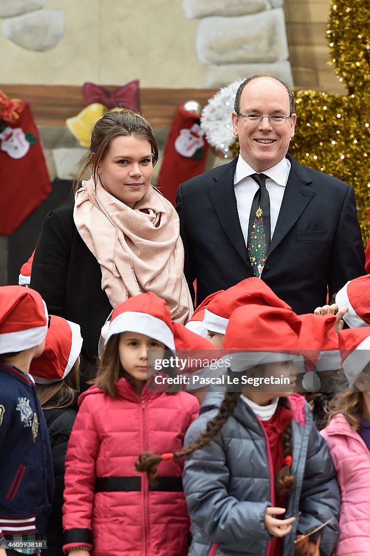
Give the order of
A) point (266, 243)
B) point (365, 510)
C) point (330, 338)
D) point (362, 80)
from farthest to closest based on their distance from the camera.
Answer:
point (362, 80)
point (266, 243)
point (330, 338)
point (365, 510)

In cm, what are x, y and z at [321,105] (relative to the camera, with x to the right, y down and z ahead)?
(91, -114, 1149)

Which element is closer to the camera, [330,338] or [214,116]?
[330,338]

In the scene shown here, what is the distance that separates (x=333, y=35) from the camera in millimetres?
11239

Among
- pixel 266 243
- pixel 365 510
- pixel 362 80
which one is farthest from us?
pixel 362 80

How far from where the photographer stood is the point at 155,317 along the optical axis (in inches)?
207

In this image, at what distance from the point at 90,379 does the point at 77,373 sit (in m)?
0.33

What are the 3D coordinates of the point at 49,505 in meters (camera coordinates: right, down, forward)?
(-0.40, 0.67, 5.11)

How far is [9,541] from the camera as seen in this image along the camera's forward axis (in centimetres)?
491

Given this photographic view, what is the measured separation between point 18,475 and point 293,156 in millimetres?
7039

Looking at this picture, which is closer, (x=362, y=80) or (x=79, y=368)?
(x=79, y=368)

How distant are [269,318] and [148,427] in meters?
0.50

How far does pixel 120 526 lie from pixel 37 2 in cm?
889

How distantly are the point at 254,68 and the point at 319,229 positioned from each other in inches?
259

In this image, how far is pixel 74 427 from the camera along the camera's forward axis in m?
5.19

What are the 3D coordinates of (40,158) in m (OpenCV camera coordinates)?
(-1.11, -0.92, 13.35)

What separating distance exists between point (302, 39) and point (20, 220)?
8.48ft

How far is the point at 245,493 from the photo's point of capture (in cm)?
470

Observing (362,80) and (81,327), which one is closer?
(81,327)

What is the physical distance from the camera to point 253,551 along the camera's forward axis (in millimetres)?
4595

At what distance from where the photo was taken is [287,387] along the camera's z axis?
482 cm

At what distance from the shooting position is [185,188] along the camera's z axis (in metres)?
7.36

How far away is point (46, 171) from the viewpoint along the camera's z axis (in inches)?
526
